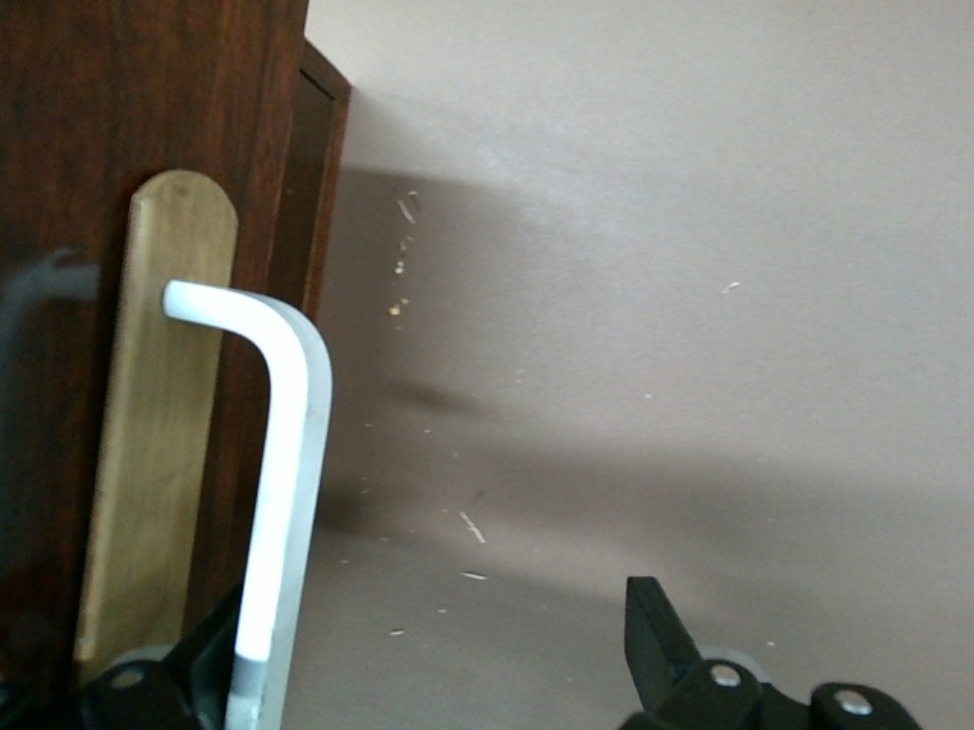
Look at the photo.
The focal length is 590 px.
Along the gripper's own axes, the handle at 282,333 is offset from the fingertips by three centimetres left, seven centimetres up and five centimetres back.
